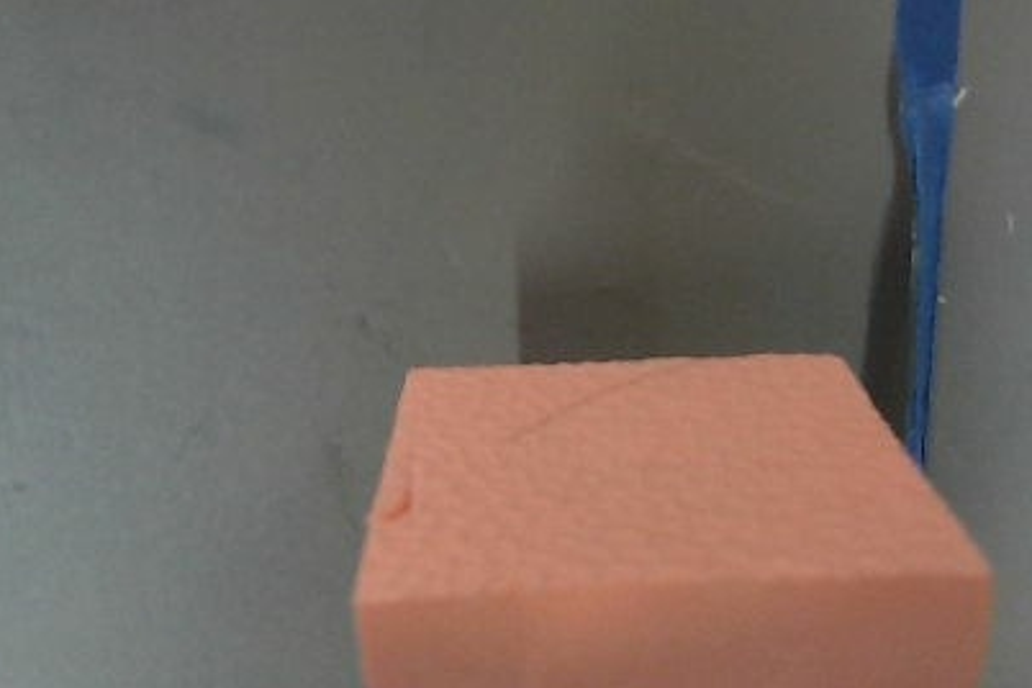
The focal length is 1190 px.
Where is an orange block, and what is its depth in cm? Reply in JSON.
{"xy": [676, 609], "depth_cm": 10.6}
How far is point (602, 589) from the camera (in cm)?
10.5
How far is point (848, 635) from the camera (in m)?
0.106
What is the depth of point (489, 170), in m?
0.180
